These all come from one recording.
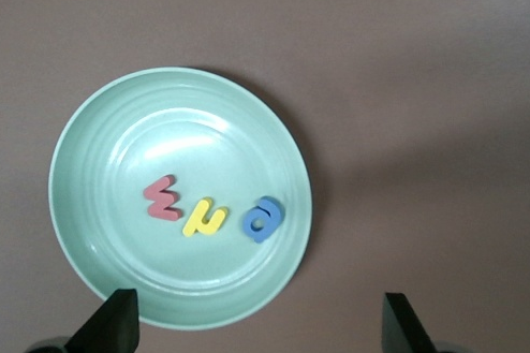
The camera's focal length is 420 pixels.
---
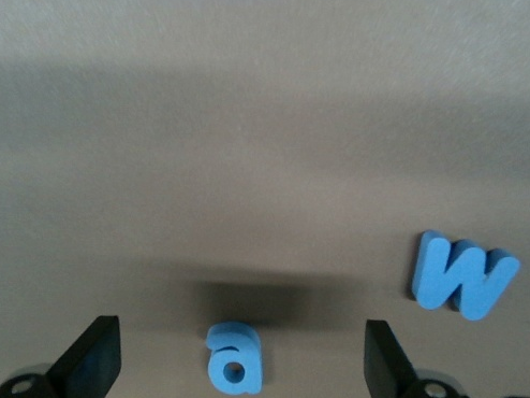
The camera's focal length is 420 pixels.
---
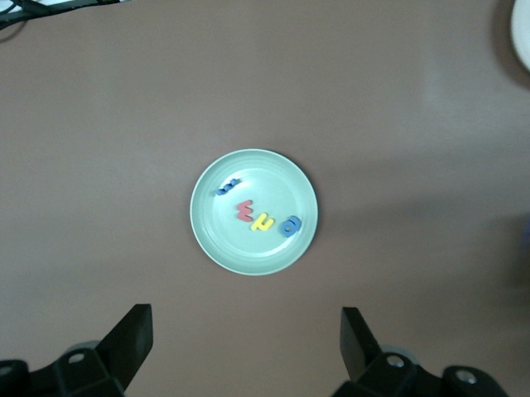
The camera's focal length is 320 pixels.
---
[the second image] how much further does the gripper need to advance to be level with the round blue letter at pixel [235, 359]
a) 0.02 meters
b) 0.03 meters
a)
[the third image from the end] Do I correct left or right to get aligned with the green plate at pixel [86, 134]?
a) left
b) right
a)
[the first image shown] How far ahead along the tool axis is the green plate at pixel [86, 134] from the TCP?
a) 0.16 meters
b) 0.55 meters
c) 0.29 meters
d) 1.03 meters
a)
